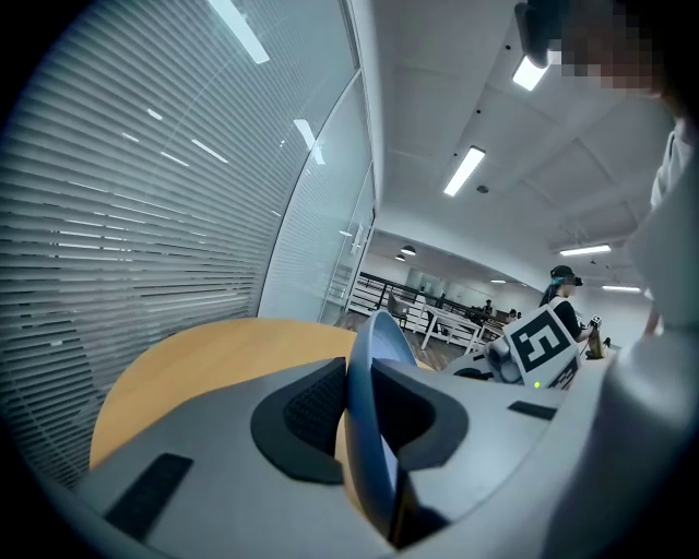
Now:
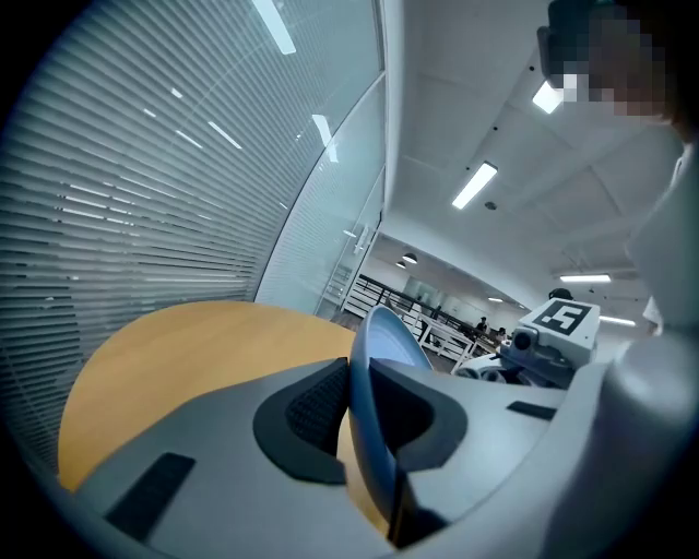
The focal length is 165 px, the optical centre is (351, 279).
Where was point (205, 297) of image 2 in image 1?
[209, 314]
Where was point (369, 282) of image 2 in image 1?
[371, 279]
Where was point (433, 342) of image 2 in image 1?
[440, 331]
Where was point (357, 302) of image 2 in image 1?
[361, 301]
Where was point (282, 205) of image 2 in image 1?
[274, 213]
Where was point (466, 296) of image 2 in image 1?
[469, 281]
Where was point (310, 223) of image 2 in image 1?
[305, 227]
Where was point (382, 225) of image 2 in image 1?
[377, 221]
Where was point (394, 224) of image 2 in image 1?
[389, 218]
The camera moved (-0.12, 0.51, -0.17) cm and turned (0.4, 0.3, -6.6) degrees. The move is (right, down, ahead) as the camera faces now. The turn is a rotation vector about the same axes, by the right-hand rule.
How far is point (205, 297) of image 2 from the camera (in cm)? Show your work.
Match in image 1: (209, 314)
Lens distortion: too large to triangulate
Estimated depth: about 48.7 cm
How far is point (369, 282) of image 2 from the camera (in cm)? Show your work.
Match in image 1: (371, 279)
Lens distortion: small
Without the rotation = (371, 279) rotated by (-0.4, -0.3, 6.6) degrees = (370, 282)
Parallax in x = 370 - 369 = 1 px, too small to triangulate
Estimated depth: about 435.6 cm
